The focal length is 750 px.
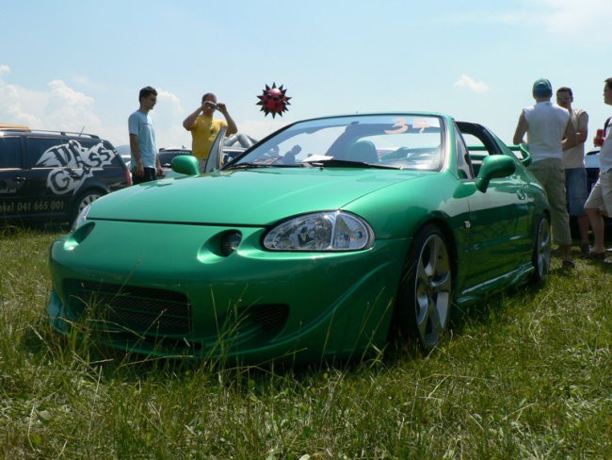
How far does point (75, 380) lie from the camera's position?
8.65 feet

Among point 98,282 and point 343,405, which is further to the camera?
point 98,282

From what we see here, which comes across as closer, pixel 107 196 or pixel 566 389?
pixel 566 389

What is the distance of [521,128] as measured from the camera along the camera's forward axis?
7156 millimetres

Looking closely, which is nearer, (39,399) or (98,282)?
(39,399)

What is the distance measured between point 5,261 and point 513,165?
395cm

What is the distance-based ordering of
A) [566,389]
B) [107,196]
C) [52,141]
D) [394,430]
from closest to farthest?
1. [394,430]
2. [566,389]
3. [107,196]
4. [52,141]

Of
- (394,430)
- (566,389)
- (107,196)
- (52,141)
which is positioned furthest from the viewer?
(52,141)

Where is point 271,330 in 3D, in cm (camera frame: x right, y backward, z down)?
(-14, -298, 40)

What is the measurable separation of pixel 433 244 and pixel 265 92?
4532 millimetres

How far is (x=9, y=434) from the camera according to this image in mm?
2203

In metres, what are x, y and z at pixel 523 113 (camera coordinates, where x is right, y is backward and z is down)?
(2.04, -7.07, -1.09)

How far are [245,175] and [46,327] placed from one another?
1214 mm

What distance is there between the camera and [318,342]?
2949mm

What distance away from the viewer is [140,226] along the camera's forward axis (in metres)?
3.23

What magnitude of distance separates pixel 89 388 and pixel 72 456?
56cm

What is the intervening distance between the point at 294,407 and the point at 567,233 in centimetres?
499

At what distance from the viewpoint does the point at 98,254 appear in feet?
10.4

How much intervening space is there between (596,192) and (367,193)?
491 cm

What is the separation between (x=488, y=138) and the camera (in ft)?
18.6

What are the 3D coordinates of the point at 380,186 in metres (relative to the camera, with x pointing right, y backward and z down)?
(0.34, -3.39, -0.20)

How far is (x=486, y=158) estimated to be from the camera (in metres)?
4.21

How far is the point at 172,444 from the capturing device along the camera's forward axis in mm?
2143
